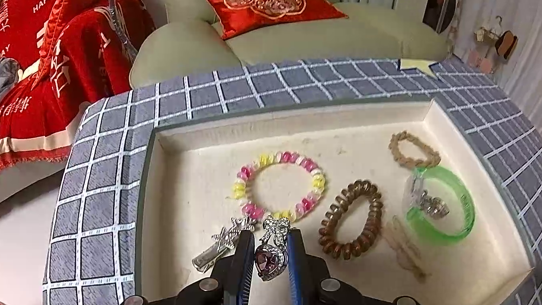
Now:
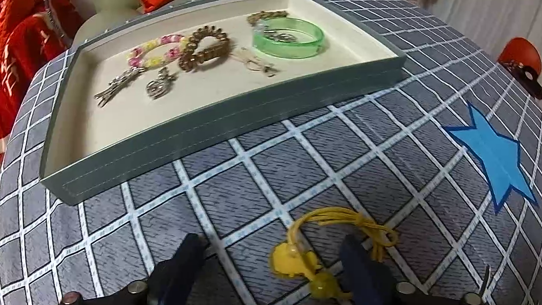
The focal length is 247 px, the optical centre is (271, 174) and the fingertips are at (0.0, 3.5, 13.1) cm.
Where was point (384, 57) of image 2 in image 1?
[517, 258]
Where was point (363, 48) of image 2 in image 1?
[499, 227]
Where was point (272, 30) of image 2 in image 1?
[428, 197]
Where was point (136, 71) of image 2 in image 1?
[252, 225]
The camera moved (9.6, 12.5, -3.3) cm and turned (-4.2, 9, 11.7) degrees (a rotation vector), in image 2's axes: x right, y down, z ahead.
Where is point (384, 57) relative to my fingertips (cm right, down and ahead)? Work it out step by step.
In image 1: (517, 258)
Lens distortion: too large to triangulate
Estimated depth: about 19.3 cm
Right of the camera: about 10.4 cm
Down from the camera: about -10.8 cm
Offset = (right, down, depth) - fingertips = (10.4, -10.8, 19.3) - (0.0, 3.5, 13.1) = (10.4, -14.3, 6.2) cm
Would closing now pinch that exact spot? no
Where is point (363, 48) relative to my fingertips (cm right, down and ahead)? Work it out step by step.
In image 1: (499, 227)
Lens distortion: too large to triangulate
Estimated depth: about 21.1 cm
Right of the camera: about 9.2 cm
Down from the camera: about -12.5 cm
Offset = (right, down, depth) - fingertips = (9.2, -12.5, 21.1) - (0.0, 3.5, 13.1) = (9.2, -16.0, 8.0) cm
Would closing now pinch that exact spot? no
